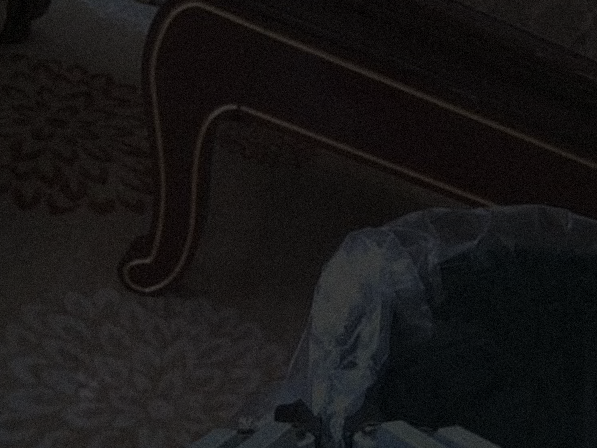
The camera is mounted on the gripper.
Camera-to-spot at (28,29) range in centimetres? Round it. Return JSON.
{"answer_cm": 134}
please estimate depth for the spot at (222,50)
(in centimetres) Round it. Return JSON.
{"answer_cm": 69}
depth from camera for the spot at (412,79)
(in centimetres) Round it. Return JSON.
{"answer_cm": 68}
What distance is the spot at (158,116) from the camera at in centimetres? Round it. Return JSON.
{"answer_cm": 73}
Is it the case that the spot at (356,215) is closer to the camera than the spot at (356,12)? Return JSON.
{"answer": false}
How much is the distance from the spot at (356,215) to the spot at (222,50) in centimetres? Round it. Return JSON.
{"answer_cm": 65}
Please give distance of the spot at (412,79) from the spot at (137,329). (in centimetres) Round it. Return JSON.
{"answer_cm": 46}
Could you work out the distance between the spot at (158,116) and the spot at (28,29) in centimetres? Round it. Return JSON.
{"answer_cm": 78}
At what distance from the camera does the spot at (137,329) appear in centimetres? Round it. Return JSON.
{"answer_cm": 81}
